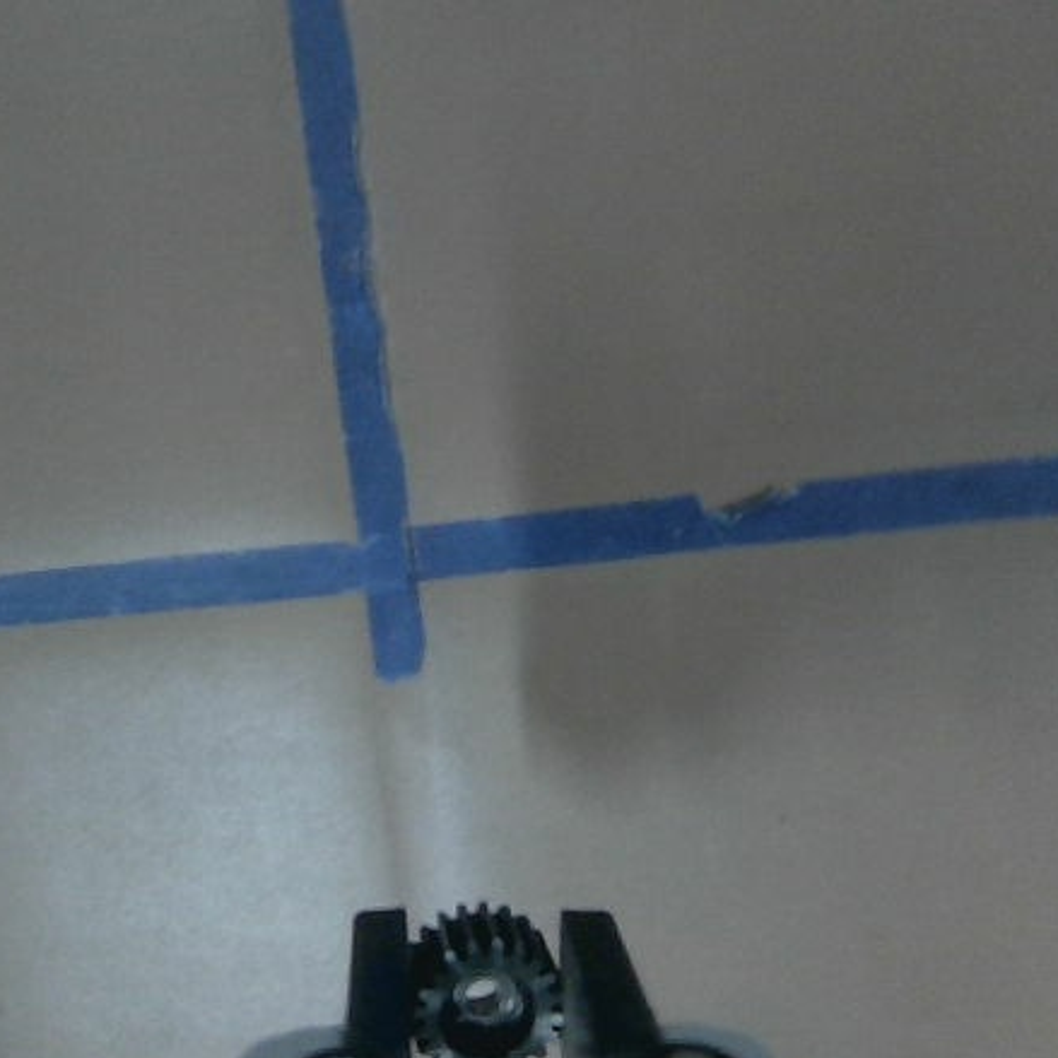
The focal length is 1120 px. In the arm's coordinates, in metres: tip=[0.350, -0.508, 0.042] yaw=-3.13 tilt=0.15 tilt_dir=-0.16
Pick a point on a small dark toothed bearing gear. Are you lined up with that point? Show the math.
Small dark toothed bearing gear: pixel (483, 970)
Where the gripper would land: (482, 981)
Gap right in the picture ≈ 0.001 m
Gap up in the picture ≈ 0.006 m
Picture right, in the arm's axes = (cos(yaw), sin(yaw)) = (cos(-3.13), sin(-3.13)) = (-1.000, -0.012)
Picture up, in the arm's axes = (-sin(yaw), cos(yaw)) = (0.012, -1.000)
Move = gap right × picture right + gap up × picture up = 0.001 × (-1.000, -0.012) + 0.006 × (0.012, -1.000) = (-0.001, -0.006) m
New position = tip + move = (0.350, -0.508) + (-0.001, -0.006) = (0.349, -0.514) m
Length of the move = √((-0.001)² + (-0.006)²) = 0.006 m
Lined up (within 0.02 m)? 0.006 < 0.02, so yes
